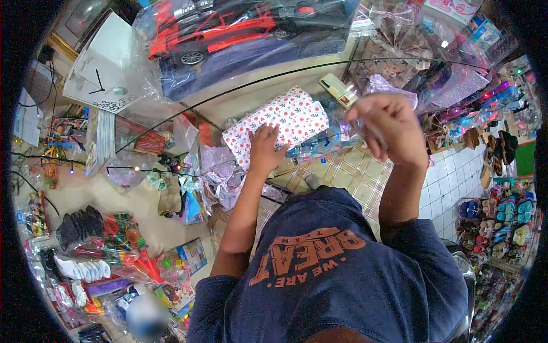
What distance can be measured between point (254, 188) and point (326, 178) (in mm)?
1086

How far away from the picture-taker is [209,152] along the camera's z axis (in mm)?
833

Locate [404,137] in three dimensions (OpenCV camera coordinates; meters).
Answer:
(0.151, -0.038, 0.173)

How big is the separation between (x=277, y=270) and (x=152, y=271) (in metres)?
0.746

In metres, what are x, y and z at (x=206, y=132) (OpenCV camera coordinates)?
(-0.343, -0.166, 0.750)

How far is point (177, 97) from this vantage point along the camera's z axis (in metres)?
0.187

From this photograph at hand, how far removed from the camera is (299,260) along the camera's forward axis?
26.2cm

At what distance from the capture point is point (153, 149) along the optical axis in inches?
21.55

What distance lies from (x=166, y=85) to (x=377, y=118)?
0.848ft

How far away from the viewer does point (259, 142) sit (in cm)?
50.4

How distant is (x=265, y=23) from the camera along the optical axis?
137 millimetres

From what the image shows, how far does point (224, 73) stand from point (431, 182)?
2.105 m

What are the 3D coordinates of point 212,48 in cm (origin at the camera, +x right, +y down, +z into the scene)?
(-7.9, -14.0, 15.7)

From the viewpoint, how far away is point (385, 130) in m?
0.177

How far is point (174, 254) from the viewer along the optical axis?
0.913m

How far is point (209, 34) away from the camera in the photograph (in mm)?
138
